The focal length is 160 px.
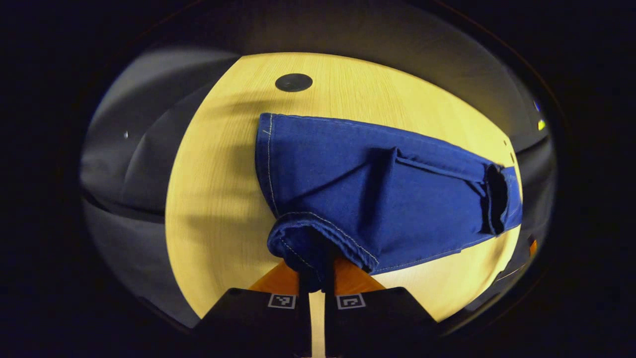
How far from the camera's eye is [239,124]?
168mm

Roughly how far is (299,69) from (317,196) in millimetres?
225

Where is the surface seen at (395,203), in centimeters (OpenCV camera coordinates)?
(8.1, 2.5, 15.0)

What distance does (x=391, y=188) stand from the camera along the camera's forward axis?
6.02 inches

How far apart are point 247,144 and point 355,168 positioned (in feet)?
0.400

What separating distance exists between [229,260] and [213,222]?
0.170 ft

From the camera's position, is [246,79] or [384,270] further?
[246,79]

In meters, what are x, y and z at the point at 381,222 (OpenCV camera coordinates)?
(0.063, 0.043, 0.142)

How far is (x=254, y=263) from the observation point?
13.9cm

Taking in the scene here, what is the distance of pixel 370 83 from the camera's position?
0.195m

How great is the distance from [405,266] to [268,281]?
143 millimetres

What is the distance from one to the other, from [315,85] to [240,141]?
13.7cm

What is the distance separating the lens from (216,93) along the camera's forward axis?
0.581 feet

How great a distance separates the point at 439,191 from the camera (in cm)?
15.8

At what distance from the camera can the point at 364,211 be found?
0.476 ft

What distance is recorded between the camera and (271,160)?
154 mm

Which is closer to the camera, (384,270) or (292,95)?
(384,270)

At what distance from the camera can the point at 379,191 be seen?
0.149 meters

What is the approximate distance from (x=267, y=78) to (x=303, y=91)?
0.230 ft

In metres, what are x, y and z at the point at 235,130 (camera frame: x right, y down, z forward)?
(-0.100, -0.072, 0.166)
